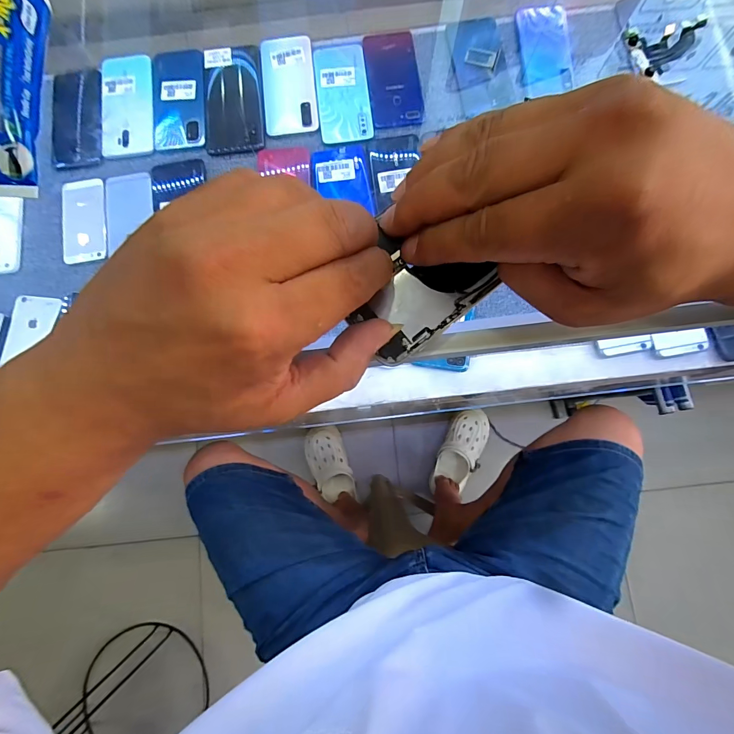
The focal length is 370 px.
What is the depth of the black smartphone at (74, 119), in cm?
53.4
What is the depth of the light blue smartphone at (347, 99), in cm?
52.3
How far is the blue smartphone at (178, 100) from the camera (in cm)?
52.9
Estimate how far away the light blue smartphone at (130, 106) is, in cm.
53.1
